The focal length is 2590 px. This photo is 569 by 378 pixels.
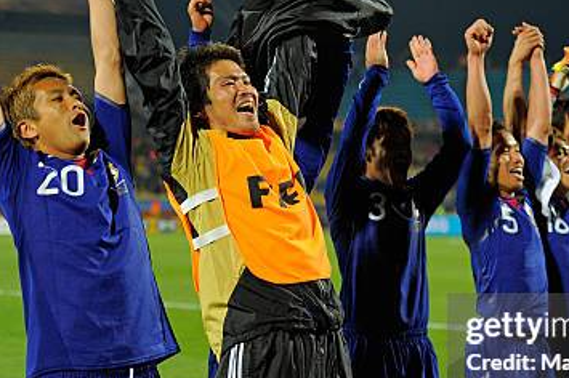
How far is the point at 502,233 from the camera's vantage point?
1210 cm

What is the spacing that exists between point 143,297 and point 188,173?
684 mm

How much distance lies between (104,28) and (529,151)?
13.8ft

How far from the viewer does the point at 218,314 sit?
886 cm

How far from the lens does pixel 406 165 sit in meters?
12.0

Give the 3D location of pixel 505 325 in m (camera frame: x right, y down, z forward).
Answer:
(1.02, 0.63, 11.92)

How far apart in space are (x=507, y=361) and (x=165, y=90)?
4.03 meters

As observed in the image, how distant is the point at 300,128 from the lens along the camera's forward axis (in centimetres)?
995

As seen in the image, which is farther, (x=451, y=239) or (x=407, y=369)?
(x=451, y=239)

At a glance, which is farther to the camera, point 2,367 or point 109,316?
point 2,367

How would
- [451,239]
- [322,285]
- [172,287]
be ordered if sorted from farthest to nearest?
[451,239] → [172,287] → [322,285]

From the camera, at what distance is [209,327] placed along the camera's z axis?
910cm

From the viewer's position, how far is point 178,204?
8663 millimetres

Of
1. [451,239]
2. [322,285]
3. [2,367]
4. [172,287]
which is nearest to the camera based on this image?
[322,285]

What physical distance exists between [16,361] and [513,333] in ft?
50.0

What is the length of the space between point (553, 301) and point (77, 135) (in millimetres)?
4364

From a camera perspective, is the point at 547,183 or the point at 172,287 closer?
the point at 547,183

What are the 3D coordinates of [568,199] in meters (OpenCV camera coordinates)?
(1.43, 0.05, 13.06)

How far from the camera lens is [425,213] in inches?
469

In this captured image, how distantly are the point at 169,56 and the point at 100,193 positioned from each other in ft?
2.82

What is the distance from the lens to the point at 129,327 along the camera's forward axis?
8684 mm

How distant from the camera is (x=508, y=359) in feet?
38.7

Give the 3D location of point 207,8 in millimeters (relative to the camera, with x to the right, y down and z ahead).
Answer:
(-326, -764, 11013)
